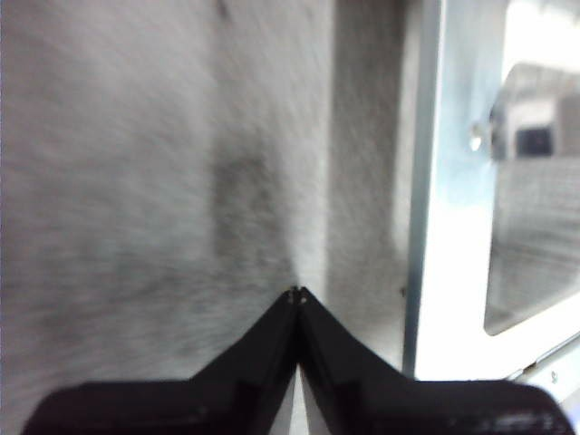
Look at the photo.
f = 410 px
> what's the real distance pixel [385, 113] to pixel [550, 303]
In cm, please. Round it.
Just about 12 cm.
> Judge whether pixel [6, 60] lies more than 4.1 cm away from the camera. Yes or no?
Yes.
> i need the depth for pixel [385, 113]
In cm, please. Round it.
Its depth is about 15 cm.
